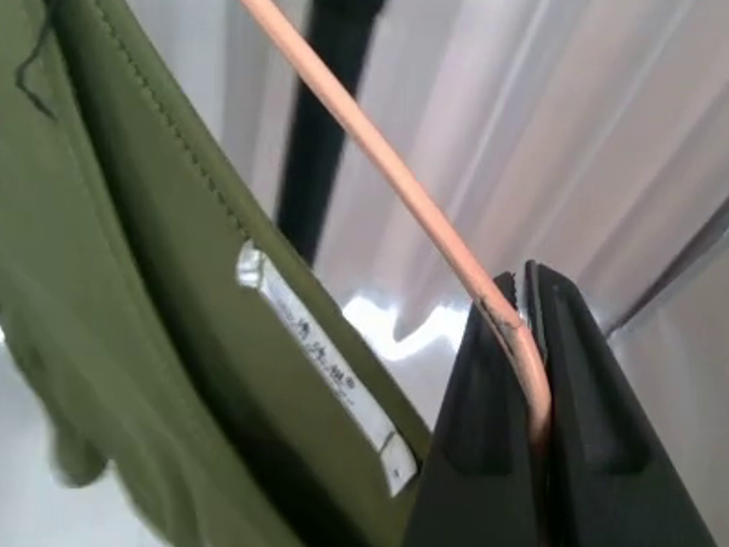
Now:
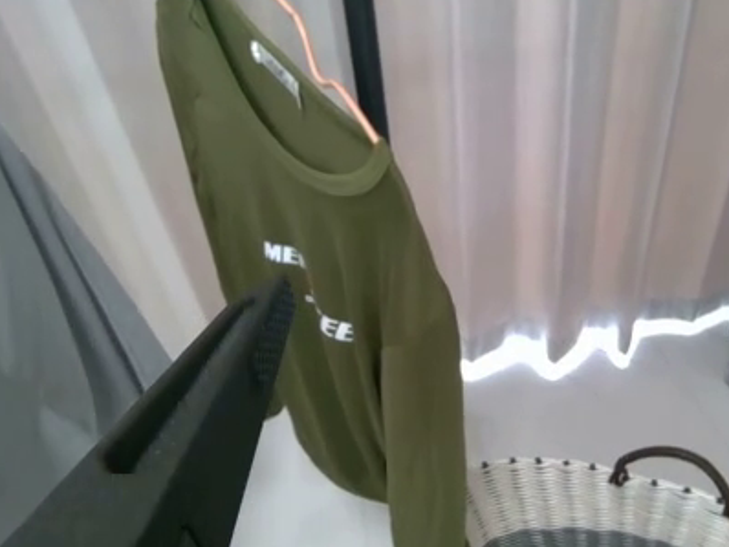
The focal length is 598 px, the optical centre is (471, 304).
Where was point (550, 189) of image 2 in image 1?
[448, 172]
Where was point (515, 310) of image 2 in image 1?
[370, 276]
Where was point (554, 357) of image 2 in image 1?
[398, 336]
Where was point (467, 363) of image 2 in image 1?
hidden
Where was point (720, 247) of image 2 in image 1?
[592, 265]
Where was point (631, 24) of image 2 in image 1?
[596, 32]
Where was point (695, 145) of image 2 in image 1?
[608, 170]
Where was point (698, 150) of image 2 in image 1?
[609, 176]
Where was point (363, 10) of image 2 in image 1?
[317, 160]
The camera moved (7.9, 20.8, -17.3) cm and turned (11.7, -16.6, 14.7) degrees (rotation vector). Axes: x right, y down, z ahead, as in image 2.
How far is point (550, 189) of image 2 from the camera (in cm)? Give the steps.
In image 1: (448, 172)
Lens distortion: small
Without the rotation = (448, 172) rotated by (-11.7, 16.6, -14.7) degrees = (604, 282)
Shift in y = 282 - 189 = 93 px
Pixels from centre = 282 - 304 = -22 px
Depth = (focal length * move down - pixels from centre * move ahead) / shift = (598 * 20.8 - (-22) * (-17.3)) / 93 = (12438.4 - 380.6) / 93 = 12057.8 / 93 = 129.7 cm
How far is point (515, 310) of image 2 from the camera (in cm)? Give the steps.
In image 1: (370, 276)
Lens distortion: small
Without the rotation = (370, 276) rotated by (-11.7, 16.6, -14.7) degrees = (555, 403)
Shift in y = 403 - 310 = 93 px
Pixels from centre = 403 - 304 = 99 px
Depth = (focal length * move down - pixels from centre * move ahead) / shift = (598 * 20.8 - 99 * (-17.3)) / 93 = (12438.4 - (-1712.7)) / 93 = 14151.1 / 93 = 152.2 cm
